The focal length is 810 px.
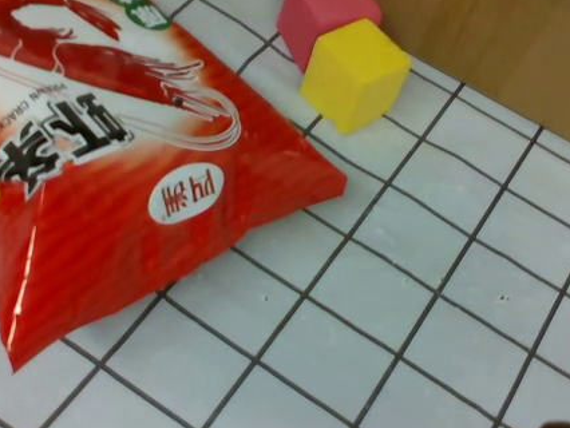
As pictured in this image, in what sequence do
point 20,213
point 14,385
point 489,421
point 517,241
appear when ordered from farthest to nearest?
point 517,241 → point 489,421 → point 14,385 → point 20,213

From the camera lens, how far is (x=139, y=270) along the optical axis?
28.6cm

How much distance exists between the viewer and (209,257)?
312 mm

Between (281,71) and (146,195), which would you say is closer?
(146,195)

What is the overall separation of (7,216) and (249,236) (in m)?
0.112

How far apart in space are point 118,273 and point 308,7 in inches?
7.06

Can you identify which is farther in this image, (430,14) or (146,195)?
(430,14)

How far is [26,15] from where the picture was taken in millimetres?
318

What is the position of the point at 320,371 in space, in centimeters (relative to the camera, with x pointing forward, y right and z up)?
(32.6, 1.4, -6.4)

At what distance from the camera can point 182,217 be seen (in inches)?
11.66

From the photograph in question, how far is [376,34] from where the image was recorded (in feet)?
1.290

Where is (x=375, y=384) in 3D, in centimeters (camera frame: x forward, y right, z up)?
(32.8, 3.7, -7.0)

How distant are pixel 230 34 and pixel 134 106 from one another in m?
0.130

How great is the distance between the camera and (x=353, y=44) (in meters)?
0.386

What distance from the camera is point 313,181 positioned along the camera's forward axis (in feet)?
1.117

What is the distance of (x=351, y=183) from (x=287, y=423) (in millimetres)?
124

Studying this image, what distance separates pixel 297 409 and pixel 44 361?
0.099m

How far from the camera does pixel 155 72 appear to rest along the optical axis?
1.052 feet

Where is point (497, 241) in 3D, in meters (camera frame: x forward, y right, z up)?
(0.383, 0.099, -0.013)

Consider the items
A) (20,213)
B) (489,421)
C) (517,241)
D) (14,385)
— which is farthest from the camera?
(517,241)

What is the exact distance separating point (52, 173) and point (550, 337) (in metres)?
0.224

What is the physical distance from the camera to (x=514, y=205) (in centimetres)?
39.9

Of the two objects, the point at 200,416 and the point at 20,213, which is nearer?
the point at 20,213
